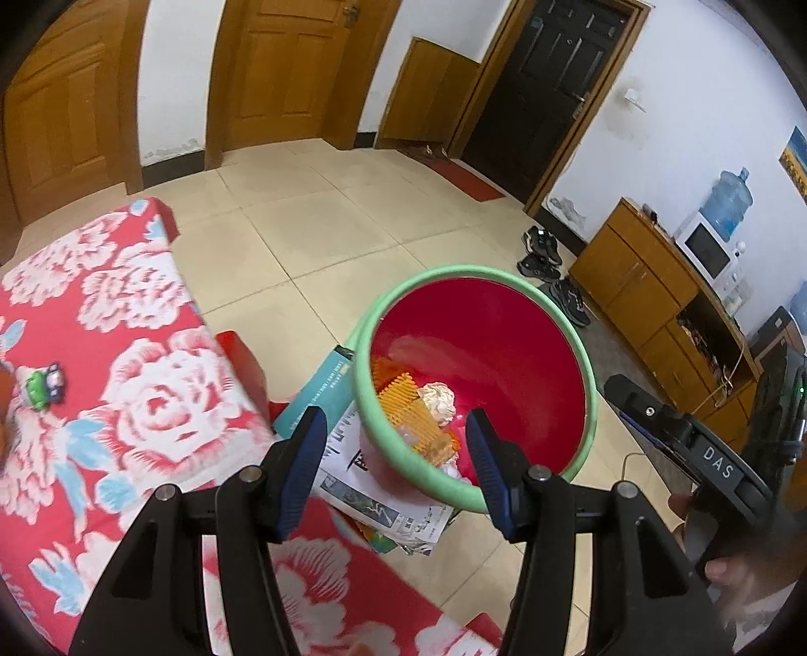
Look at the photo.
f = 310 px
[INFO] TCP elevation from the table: 2.0 inches
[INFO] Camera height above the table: 6.6 inches
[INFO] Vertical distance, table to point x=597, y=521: 4.3 inches
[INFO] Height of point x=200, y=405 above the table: 0.0 inches
